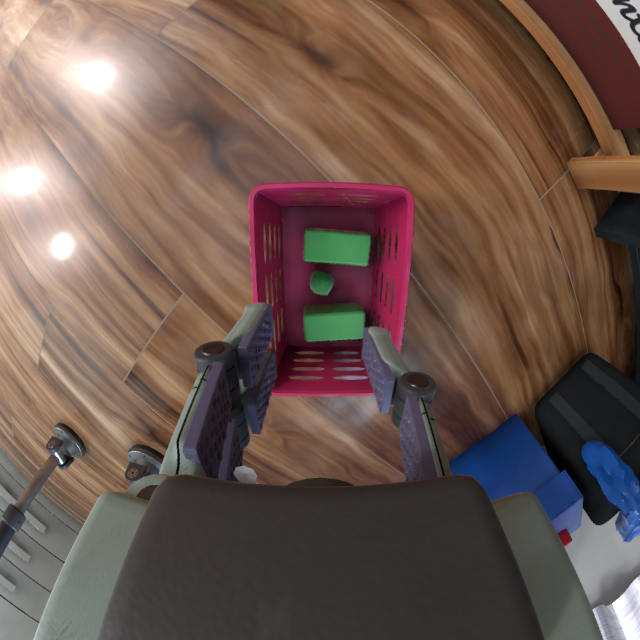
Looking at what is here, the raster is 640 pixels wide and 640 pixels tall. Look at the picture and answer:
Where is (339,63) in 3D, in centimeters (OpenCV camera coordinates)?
(2.0, -26.3, 19.7)

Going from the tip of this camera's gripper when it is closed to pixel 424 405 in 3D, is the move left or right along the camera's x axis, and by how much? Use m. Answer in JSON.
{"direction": "right", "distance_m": 0.036}

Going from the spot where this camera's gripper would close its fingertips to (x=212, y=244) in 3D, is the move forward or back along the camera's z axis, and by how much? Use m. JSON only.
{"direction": "forward", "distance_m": 0.140}

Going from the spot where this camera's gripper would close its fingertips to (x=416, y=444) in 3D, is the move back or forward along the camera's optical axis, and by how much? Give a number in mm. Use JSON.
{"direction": "back", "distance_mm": 61}

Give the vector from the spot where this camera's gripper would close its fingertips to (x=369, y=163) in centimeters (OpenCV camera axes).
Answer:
(5.0, -17.4, 11.0)

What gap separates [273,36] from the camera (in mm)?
181

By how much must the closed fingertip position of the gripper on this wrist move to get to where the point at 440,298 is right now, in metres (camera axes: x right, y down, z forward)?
(0.138, -0.043, 0.163)

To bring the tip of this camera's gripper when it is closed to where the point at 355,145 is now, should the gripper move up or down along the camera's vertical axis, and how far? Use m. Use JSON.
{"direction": "up", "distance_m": 0.191}

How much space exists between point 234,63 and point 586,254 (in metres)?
0.52

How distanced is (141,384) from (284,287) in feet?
0.87

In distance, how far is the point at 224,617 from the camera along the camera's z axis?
0.030 feet

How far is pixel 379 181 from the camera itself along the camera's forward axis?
24.8cm

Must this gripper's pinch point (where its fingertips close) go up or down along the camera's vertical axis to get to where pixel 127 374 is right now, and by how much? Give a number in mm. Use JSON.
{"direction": "down", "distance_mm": 62}

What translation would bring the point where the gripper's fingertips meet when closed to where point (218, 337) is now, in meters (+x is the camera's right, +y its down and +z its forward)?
(-0.119, 0.002, 0.181)

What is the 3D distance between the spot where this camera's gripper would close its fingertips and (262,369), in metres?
0.03

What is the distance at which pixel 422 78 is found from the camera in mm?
200

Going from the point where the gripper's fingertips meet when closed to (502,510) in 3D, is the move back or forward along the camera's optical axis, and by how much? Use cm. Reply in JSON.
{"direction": "back", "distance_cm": 10.0}

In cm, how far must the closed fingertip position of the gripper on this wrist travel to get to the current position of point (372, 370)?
2.6

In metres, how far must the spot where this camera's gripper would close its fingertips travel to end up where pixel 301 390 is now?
0.13

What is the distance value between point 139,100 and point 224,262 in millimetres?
236
